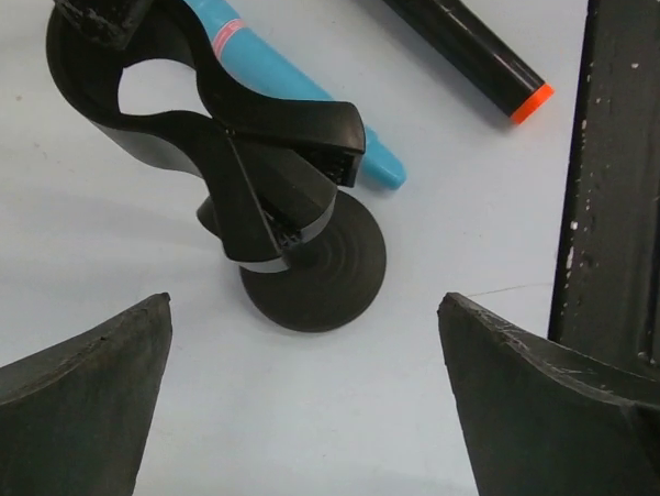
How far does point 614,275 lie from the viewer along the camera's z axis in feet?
1.120

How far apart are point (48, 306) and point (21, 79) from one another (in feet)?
0.655

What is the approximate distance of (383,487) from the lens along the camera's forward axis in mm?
338

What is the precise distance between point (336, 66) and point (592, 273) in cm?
24.6

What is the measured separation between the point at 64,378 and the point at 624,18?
0.435 metres

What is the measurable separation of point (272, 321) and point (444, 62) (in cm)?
24.0

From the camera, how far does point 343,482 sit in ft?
1.116

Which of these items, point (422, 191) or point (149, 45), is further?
point (422, 191)

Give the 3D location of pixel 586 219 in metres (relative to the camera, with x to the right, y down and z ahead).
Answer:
(0.185, -0.021, 0.348)

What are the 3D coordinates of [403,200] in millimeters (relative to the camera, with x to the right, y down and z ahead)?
(55, -36, 361)

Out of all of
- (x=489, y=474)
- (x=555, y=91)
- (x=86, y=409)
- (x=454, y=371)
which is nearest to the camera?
(x=86, y=409)

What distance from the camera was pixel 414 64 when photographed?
1.222 ft

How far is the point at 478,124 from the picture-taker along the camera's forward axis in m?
0.363

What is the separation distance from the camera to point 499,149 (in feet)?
1.181

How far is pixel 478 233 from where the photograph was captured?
13.94 inches

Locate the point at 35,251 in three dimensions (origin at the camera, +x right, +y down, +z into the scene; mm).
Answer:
(-243, 3, 377)

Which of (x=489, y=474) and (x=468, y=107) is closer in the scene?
(x=489, y=474)

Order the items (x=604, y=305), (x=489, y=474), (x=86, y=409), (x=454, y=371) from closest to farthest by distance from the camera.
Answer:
(x=86, y=409) → (x=489, y=474) → (x=454, y=371) → (x=604, y=305)

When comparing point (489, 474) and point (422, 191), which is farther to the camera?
point (422, 191)

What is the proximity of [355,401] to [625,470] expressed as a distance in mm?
294

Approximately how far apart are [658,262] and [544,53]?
0.572 feet

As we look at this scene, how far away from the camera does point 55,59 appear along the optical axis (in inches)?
5.35

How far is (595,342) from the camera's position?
1.106ft
